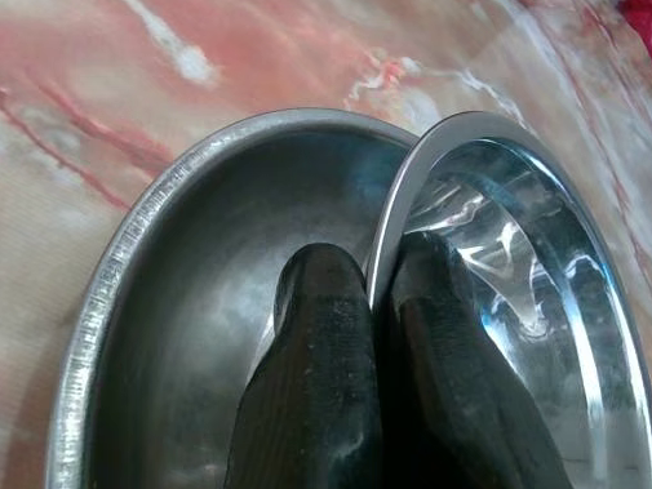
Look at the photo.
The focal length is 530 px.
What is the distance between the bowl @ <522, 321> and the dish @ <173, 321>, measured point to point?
Roughly 124 millimetres.
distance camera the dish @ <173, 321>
Roughly 128 millimetres.
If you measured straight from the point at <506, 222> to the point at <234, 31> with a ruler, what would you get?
Roughly 128 millimetres.
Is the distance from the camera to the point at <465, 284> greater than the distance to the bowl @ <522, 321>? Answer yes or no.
No.
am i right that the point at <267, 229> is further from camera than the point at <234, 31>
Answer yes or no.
No.
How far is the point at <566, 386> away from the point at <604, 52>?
Roughly 521 millimetres.
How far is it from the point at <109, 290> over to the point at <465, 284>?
Roughly 65 millimetres.
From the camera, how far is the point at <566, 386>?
Roughly 190 millimetres.
